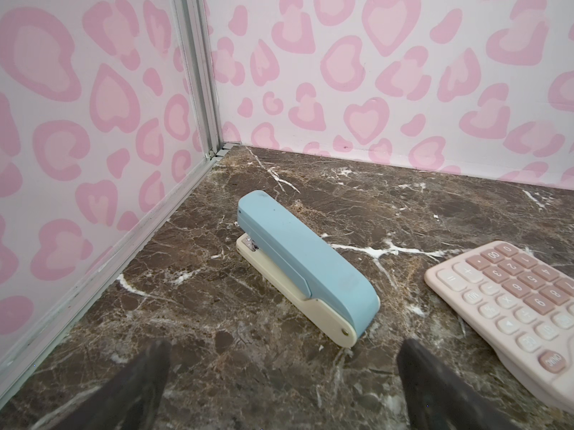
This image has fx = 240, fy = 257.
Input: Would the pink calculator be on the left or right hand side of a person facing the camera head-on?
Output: left
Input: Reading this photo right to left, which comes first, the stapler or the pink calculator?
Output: the pink calculator
